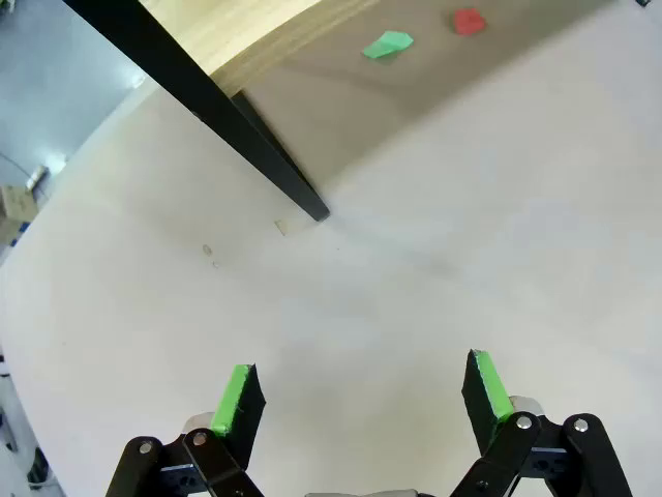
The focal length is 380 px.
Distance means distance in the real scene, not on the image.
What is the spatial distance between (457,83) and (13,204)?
75.76 inches

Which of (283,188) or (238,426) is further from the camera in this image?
(283,188)

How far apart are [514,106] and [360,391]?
232 millimetres

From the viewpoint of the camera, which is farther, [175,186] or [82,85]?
[82,85]

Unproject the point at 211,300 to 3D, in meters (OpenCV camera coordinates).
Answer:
(-0.088, 0.034, 0.265)

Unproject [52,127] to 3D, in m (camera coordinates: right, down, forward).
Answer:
(-1.124, -0.509, 1.152)

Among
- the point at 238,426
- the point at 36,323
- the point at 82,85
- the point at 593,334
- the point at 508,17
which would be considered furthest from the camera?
the point at 82,85

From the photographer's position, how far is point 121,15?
0.062 meters

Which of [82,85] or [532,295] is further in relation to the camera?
[82,85]

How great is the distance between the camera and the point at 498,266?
0.754 feet

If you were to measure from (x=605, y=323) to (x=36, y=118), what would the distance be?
169.0 cm

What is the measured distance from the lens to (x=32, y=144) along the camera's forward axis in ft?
3.753

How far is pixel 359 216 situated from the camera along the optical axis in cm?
25.2

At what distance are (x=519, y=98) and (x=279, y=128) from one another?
0.185 m

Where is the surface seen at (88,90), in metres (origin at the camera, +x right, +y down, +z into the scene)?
(-0.937, -0.631, 1.136)

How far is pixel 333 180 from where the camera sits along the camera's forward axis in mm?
259

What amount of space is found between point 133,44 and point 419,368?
22.8 cm

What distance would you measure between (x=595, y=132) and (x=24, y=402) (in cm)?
61.3

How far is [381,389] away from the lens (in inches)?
9.20

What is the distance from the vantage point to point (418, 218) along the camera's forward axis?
0.801ft

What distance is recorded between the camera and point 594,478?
0.197 ft

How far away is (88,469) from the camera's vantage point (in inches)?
10.61

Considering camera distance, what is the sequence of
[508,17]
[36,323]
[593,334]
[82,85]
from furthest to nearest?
[82,85]
[36,323]
[508,17]
[593,334]
